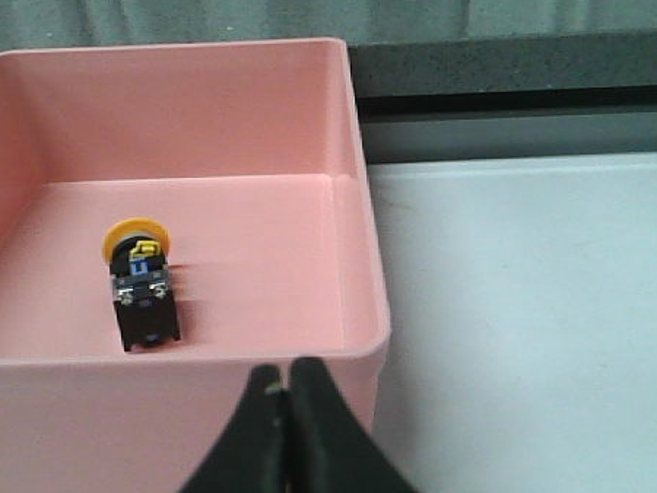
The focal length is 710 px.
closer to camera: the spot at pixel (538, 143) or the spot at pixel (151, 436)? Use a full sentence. Checking the spot at pixel (538, 143) against the spot at pixel (151, 436), the one with less depth is the spot at pixel (151, 436).
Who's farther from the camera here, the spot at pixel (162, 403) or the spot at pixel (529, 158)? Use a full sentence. Comparing the spot at pixel (162, 403) with the spot at pixel (529, 158), the object at greater depth is the spot at pixel (529, 158).
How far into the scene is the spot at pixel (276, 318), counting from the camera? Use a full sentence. From where the picture was taken, the spot at pixel (276, 318) is about 14.7 inches away.
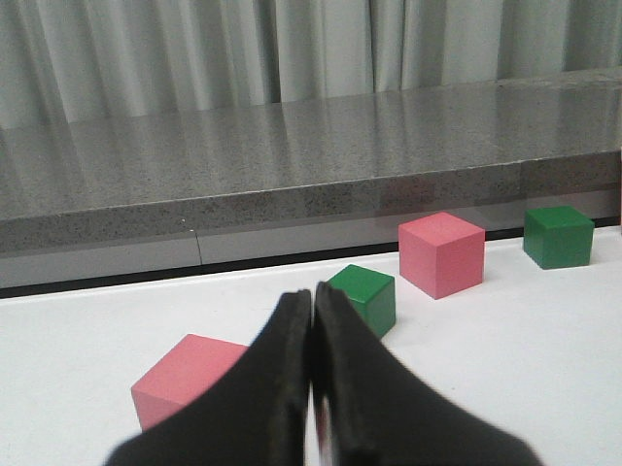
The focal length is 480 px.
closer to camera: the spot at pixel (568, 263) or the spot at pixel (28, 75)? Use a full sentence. Checking the spot at pixel (568, 263) against the spot at pixel (28, 75), the one with less depth is the spot at pixel (568, 263).
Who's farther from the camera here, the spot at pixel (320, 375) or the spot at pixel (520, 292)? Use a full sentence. Comparing the spot at pixel (320, 375) with the spot at pixel (520, 292), the object at greater depth is the spot at pixel (520, 292).
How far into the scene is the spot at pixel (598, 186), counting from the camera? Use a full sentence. From where the picture was taken, the spot at pixel (598, 186) is about 21.2 inches away.
